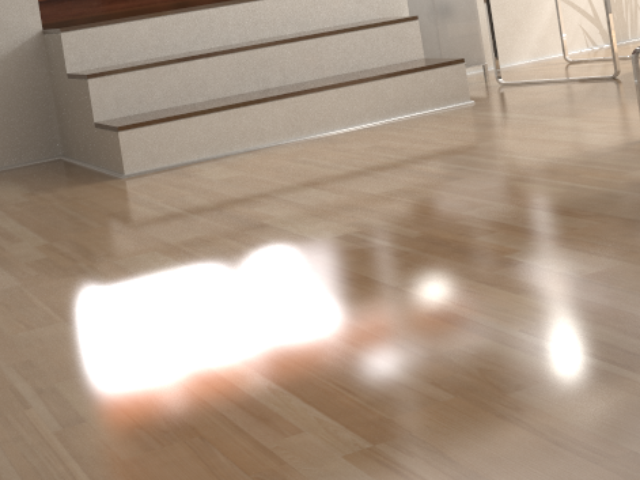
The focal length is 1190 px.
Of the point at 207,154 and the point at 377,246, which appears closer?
the point at 377,246

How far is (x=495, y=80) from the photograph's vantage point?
448 centimetres

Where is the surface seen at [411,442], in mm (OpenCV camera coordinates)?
(96, 212, 1359)

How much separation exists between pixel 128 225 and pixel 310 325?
105cm

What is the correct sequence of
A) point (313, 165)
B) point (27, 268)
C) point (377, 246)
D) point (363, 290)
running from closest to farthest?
point (363, 290) < point (377, 246) < point (27, 268) < point (313, 165)

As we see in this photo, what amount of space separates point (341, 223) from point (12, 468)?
3.74 feet

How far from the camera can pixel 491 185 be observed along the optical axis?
2618 mm

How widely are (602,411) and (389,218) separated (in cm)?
111

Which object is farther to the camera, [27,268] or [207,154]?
[207,154]

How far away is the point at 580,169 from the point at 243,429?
141 cm

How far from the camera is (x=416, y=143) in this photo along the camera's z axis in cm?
332

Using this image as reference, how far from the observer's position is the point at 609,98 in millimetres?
3614

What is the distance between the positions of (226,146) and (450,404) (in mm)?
2241

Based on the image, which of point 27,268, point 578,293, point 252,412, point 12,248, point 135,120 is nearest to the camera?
point 252,412

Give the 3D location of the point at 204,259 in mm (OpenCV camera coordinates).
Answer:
(-222, 36, 2329)

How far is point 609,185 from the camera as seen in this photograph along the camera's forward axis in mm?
2453

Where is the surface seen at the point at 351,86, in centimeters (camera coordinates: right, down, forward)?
(10, -48, 376)

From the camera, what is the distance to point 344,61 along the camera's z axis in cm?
401

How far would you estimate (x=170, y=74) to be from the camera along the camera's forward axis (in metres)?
3.75

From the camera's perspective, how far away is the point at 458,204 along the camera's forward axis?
248 centimetres

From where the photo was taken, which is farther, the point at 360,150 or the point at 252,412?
the point at 360,150

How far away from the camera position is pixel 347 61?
158 inches

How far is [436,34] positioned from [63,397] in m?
2.99
